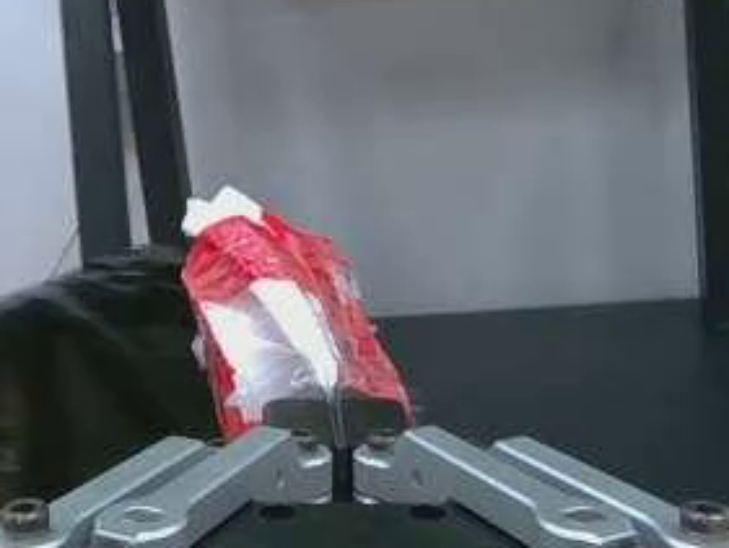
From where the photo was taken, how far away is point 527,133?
106.6 centimetres

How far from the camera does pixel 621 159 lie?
1.062 meters

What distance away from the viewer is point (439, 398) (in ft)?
2.951

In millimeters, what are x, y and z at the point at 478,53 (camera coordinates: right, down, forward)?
(117, -229, 1048)

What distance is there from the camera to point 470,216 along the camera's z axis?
3.610 ft

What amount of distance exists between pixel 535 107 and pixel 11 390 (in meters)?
0.765

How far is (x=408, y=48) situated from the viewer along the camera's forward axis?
41.57 inches

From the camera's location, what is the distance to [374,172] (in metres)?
1.100

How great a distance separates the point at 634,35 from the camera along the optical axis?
1.022 metres

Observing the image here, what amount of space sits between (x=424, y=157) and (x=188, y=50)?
282mm

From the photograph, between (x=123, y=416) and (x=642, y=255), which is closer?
(x=123, y=416)

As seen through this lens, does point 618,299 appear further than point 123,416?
Yes

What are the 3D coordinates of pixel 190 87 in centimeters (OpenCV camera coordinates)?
(-19.2, -20.6, 109.6)

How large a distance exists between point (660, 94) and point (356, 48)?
0.312m

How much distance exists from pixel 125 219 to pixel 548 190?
0.467 m

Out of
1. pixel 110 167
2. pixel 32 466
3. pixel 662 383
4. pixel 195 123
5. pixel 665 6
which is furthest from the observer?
pixel 195 123

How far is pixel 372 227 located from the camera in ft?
3.669
